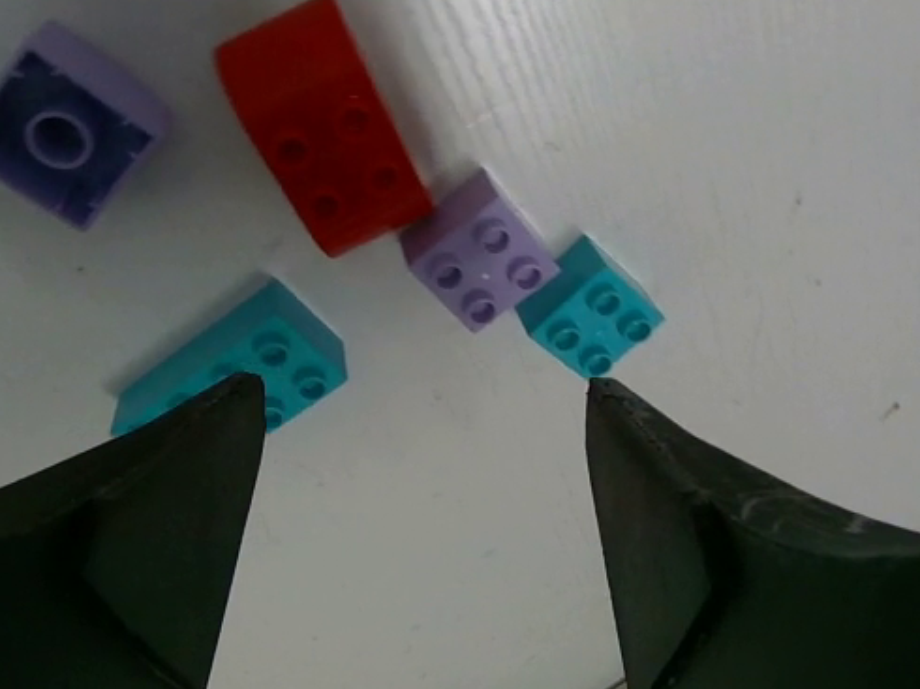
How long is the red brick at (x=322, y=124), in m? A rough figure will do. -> 0.06 meters
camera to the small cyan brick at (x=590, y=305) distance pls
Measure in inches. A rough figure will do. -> 8 inches
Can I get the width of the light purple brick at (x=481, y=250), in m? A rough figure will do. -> 0.03 meters
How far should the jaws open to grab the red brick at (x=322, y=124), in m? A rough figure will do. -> 0.03 meters
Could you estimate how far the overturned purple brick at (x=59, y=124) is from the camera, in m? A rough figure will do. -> 0.16 meters
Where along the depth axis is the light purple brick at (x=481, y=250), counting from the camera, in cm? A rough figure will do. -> 20 centimeters
